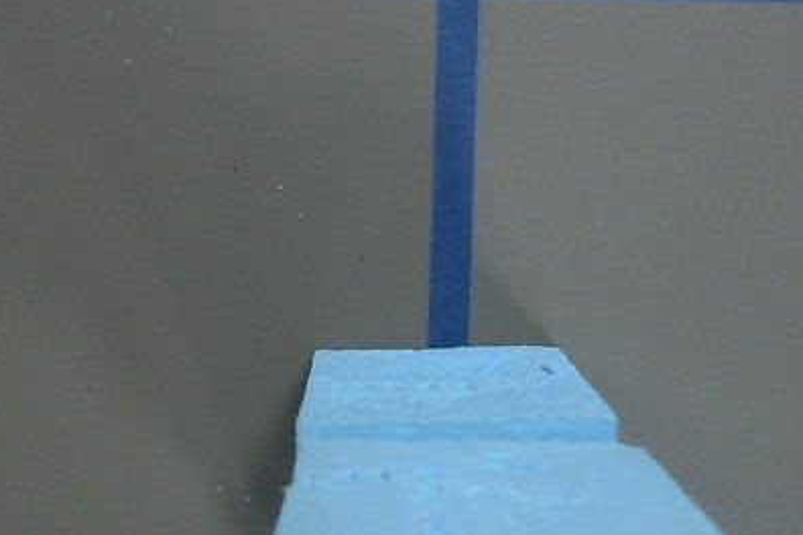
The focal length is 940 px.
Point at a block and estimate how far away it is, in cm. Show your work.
Location: (468, 391)
Edge pixels: (305, 398), (595, 392)
Size in the image = √((595 - 305)² + (398 - 392)²) = 290 px
Real size ≈ 5.8 cm
Depth = focal length · real size / size in the image = 940 · 5.8 / 290 = 18.8 cm
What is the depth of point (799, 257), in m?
0.23
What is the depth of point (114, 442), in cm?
22.4
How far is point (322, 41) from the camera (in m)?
0.22
